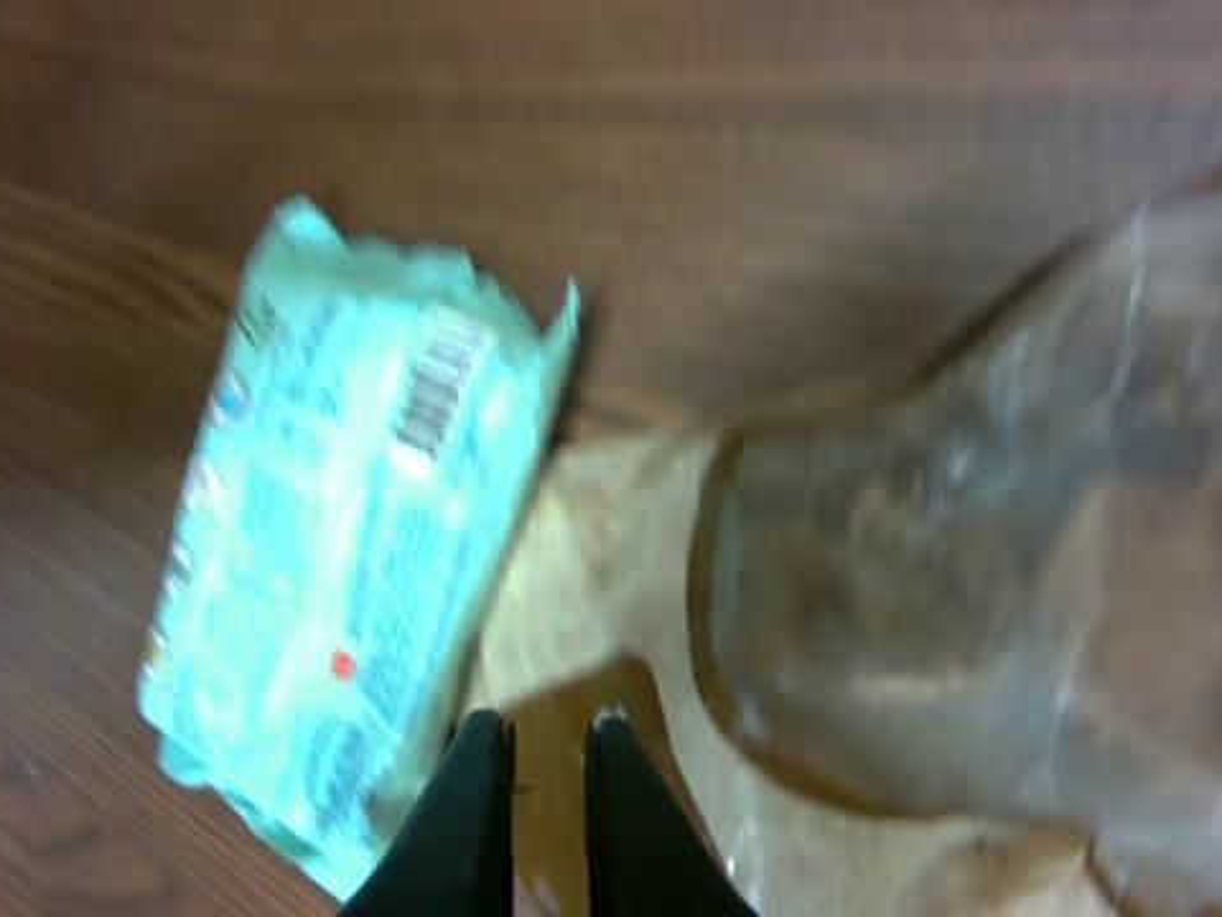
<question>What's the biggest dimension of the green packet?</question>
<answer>I'd say 0.125 m.</answer>
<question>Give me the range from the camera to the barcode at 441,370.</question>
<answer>0.151 m or so.</answer>
